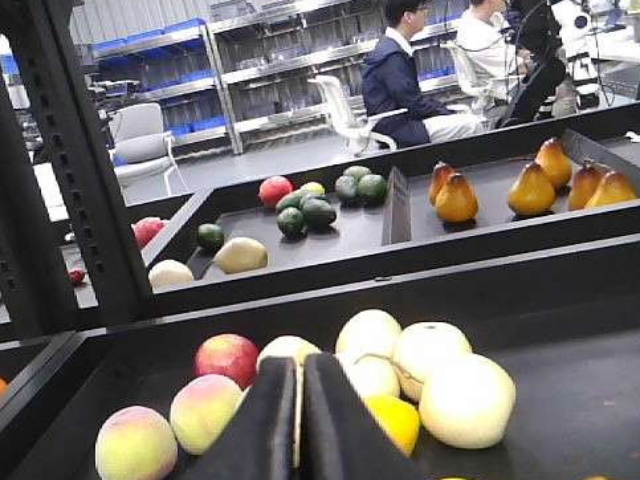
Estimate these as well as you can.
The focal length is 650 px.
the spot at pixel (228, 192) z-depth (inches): 64
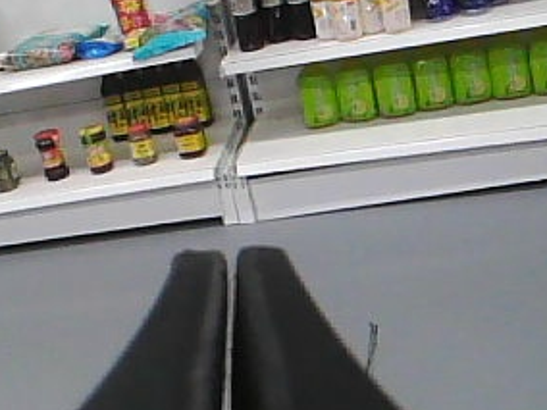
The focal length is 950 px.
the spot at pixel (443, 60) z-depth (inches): 93
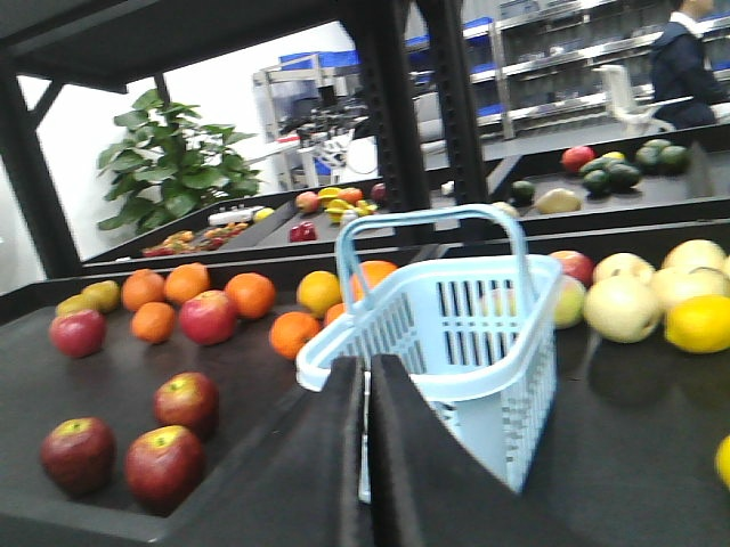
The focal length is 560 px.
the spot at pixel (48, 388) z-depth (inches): 38
